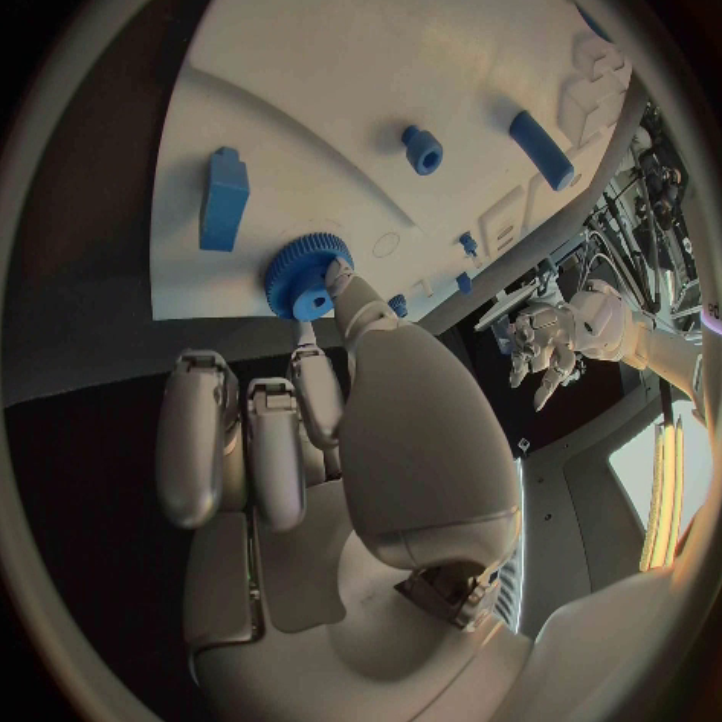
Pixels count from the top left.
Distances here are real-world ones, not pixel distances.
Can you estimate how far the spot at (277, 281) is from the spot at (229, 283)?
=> 2.9 cm.
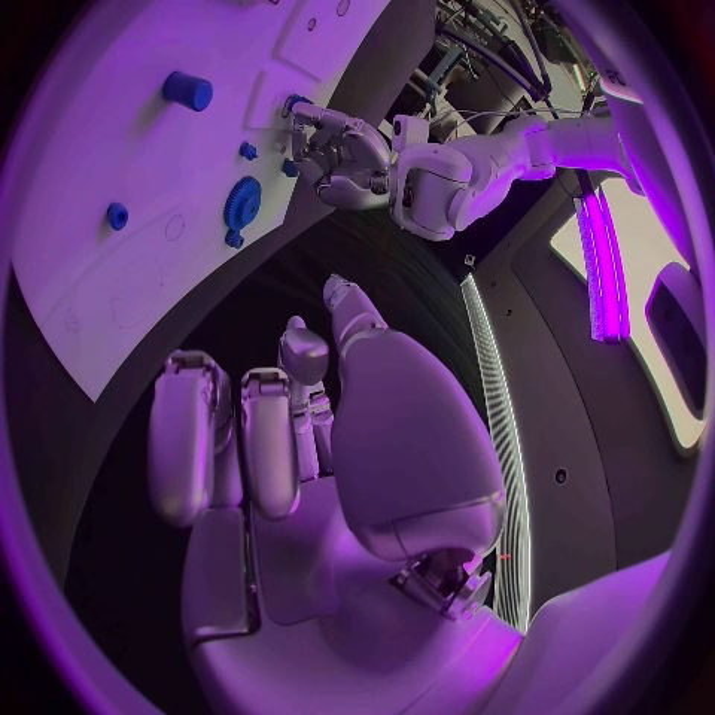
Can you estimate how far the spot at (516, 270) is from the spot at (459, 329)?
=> 103.8 cm.
